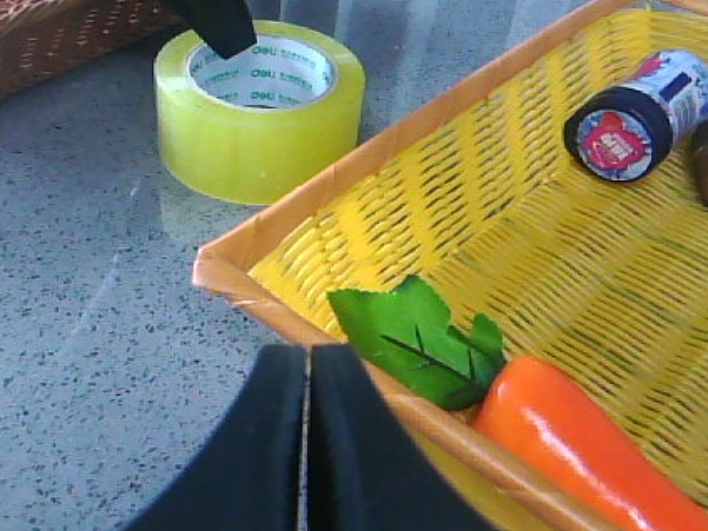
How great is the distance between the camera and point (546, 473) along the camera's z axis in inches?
10.27

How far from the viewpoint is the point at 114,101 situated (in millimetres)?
470

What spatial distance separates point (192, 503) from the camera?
0.243 ft

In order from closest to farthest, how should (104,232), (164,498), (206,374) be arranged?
(164,498), (206,374), (104,232)

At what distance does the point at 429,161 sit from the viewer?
1.171 ft

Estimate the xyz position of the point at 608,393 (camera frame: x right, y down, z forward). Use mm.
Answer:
(102, 51, 344)

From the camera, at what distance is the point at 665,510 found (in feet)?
0.847

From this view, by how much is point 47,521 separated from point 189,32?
0.270m

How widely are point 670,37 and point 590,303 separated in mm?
217

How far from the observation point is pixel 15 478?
29.2 centimetres

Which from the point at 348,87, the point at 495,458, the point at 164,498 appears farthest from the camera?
the point at 348,87

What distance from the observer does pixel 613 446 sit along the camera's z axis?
0.270 meters

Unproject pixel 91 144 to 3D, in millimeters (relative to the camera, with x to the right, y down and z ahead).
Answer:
(-143, -66, 438)

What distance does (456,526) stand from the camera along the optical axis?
2.86 inches

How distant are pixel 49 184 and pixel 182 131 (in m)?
0.074

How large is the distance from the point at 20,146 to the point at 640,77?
0.333 m

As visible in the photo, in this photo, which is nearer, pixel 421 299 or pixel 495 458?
pixel 495 458

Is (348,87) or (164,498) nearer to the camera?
(164,498)

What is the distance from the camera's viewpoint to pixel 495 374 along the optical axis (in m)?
0.296

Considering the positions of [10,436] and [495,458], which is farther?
[10,436]

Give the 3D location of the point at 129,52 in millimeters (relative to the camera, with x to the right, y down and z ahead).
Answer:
(-144, -136, 511)

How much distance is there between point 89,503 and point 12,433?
43mm

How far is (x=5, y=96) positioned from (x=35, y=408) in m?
0.219
